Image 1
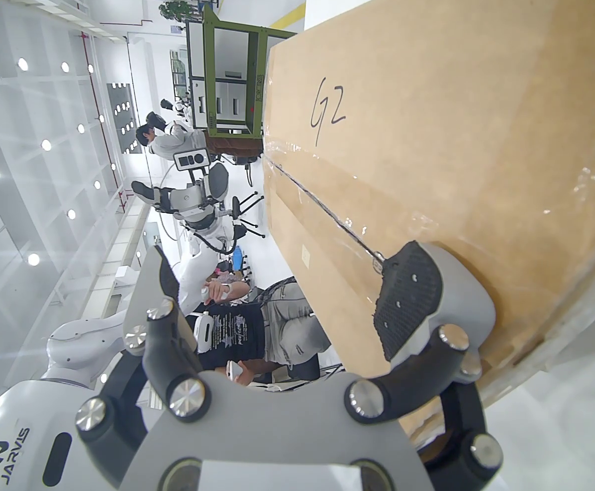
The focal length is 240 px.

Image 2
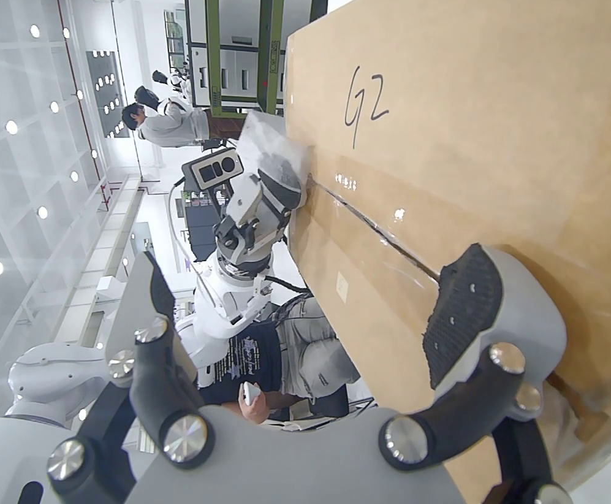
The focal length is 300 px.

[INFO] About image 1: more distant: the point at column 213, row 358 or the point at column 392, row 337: the point at column 213, row 358
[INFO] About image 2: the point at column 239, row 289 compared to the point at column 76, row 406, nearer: the point at column 239, row 289
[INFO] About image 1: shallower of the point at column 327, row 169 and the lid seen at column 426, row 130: the lid seen at column 426, row 130
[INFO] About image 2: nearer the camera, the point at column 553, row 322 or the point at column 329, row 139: the point at column 553, row 322
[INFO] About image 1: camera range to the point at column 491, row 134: 7.2 cm
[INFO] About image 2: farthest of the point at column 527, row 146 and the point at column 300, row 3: the point at column 300, row 3
